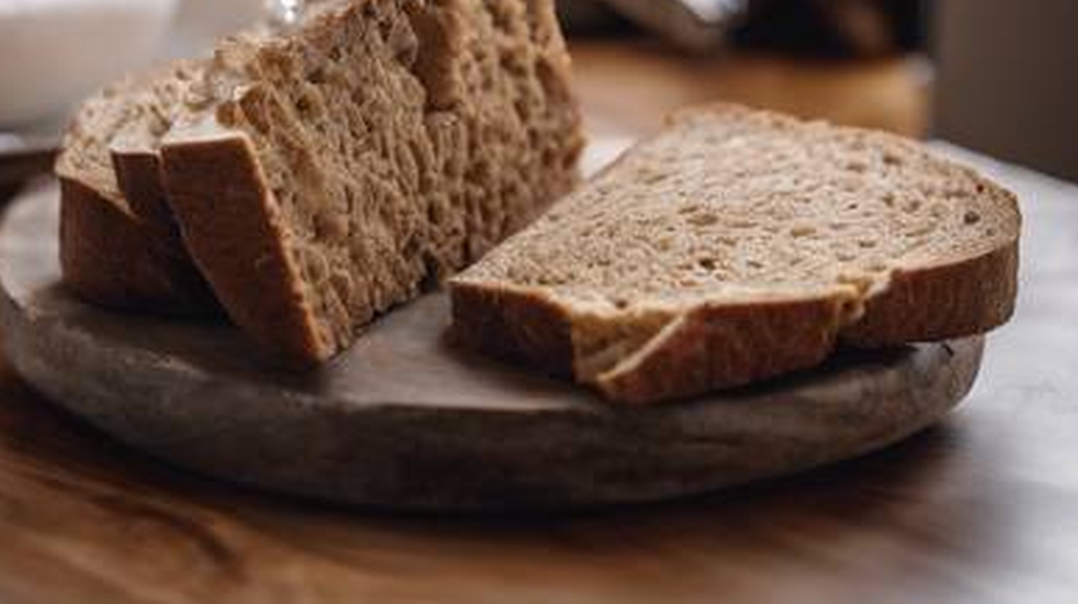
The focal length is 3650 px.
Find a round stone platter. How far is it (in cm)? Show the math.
Pixel: (427, 407)
Edges: (9, 357), (928, 424)
Size in pixels = sqrt((928 - 9)^2 + (424 - 357)^2) = 921 px
Real size: about 17.4 cm
Distance from the camera = focal length * real size / size in pixels = 3650 * 17.4 / 921 = 69.0 cm
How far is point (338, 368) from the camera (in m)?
0.700
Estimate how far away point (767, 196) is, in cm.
76.9
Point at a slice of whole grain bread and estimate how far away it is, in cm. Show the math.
Pixel: (745, 257)
Edges: (455, 302), (1018, 218)
Size in pixels = sqrt((1018 - 455)^2 + (302 - 218)^2) = 569 px
Real size: about 11.3 cm
Distance from the camera = focal length * real size / size in pixels = 3650 * 11.3 / 569 = 72.5 cm
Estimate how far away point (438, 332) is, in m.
0.721
